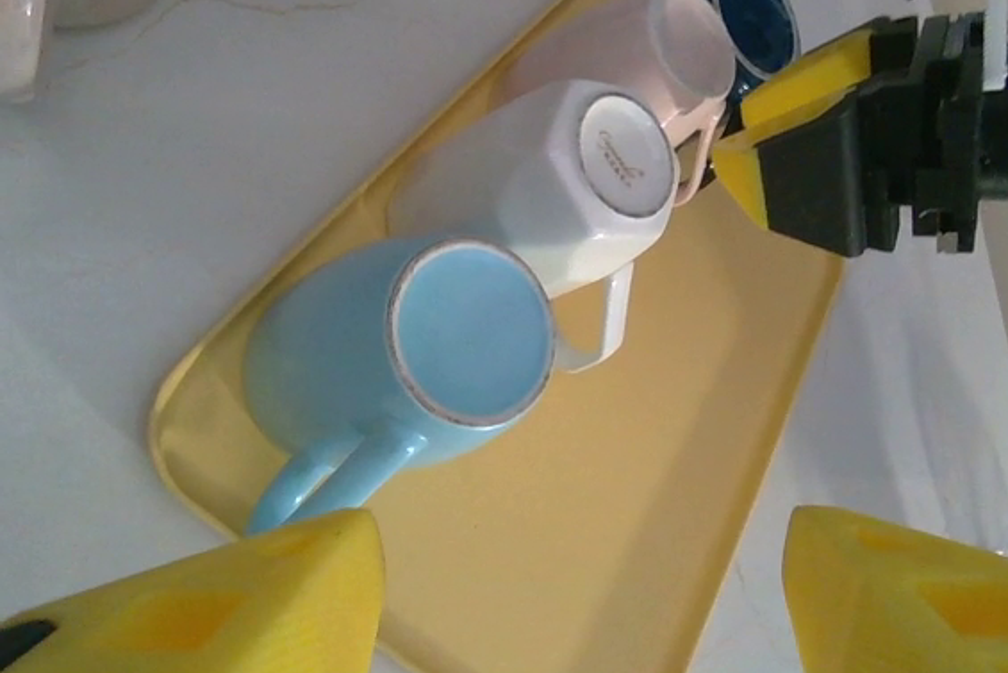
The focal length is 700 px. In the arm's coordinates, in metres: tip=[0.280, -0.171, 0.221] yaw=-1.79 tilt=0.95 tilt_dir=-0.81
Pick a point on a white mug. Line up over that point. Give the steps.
White mug: pixel (564, 175)
Spot straight below the gripper: (233, 515)
Gap right in the image ≈ 0.065 m
Gap up in the image ≈ 0.107 m
Image right, in the arm's axes = (cos(yaw), sin(yaw)) = (cos(-1.79), sin(-1.79)) = (-0.217, -0.976)
Image up, in the arm's axes = (-sin(yaw), cos(yaw)) = (0.976, -0.217)
Move = gap right × image right + gap up × image up = 0.065 × (-0.217, -0.976) + 0.107 × (0.976, -0.217) = (0.090, -0.087) m
Goal = tip + move = (0.280, -0.171) + (0.090, -0.087) = (0.370, -0.258) m
Distance to move = √(0.090² + (-0.087)²) = 0.125 m
Already lined up (within 0.02 m)? 0.125 ≥ 0.02, so no
